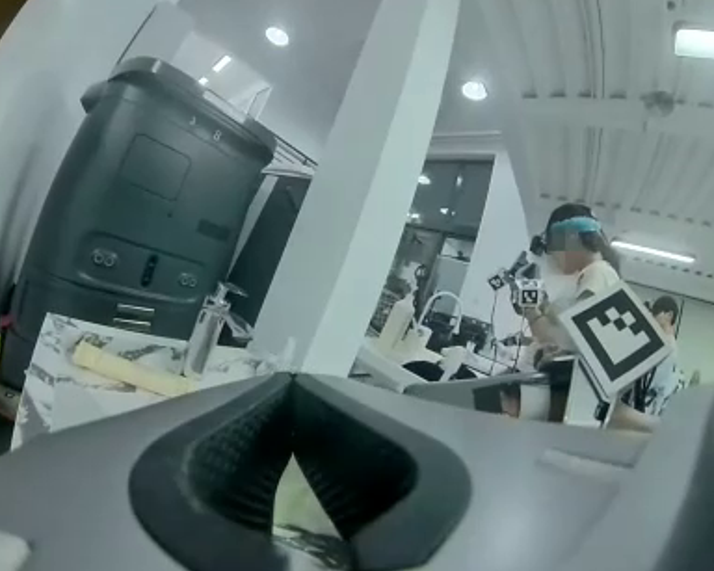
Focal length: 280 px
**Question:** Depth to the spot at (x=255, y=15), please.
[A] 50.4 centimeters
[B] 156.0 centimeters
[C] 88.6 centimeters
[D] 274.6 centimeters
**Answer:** [D]

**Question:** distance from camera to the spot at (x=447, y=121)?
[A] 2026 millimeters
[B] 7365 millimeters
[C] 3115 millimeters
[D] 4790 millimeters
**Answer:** [D]

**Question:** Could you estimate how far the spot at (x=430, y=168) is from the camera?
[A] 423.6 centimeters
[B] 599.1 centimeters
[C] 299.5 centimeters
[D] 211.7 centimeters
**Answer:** [B]

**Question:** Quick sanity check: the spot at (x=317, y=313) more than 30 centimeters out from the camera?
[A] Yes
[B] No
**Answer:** [A]

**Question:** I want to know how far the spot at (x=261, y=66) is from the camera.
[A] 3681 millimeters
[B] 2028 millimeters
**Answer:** [A]

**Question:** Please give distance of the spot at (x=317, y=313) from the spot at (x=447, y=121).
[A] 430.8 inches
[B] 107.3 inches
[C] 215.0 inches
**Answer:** [C]

